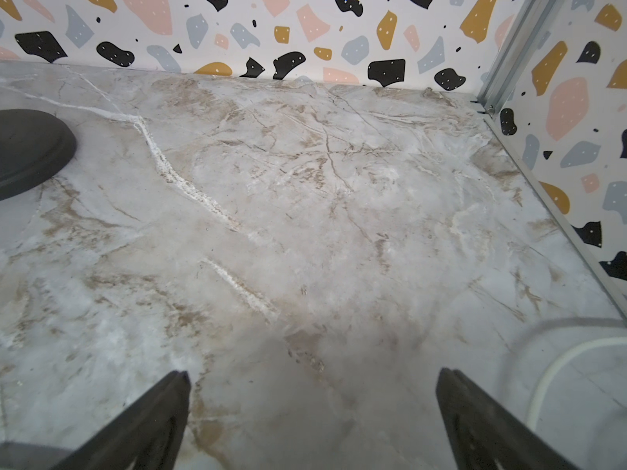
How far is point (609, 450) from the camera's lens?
13.6 cm

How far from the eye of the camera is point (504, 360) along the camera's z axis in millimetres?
161

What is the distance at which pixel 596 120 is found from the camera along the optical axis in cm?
27.6

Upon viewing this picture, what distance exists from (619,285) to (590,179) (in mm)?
106

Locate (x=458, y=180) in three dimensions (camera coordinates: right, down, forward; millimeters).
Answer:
(144, -51, 260)

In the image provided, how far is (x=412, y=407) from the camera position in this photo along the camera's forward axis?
144 millimetres

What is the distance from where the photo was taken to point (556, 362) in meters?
0.155

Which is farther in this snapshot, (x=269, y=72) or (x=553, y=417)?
(x=269, y=72)

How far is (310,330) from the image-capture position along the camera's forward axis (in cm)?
16.5

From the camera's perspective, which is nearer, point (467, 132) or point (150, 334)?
point (150, 334)

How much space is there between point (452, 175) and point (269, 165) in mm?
183

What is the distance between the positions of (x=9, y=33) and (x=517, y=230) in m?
0.649

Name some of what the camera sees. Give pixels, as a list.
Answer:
- white cable (556, 366)

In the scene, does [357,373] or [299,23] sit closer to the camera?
[357,373]

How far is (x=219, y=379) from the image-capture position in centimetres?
14.7

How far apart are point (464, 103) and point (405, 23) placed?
0.130 meters

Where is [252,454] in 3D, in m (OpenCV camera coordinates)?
(-0.029, 0.099, 0.129)

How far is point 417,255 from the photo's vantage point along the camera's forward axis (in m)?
0.204
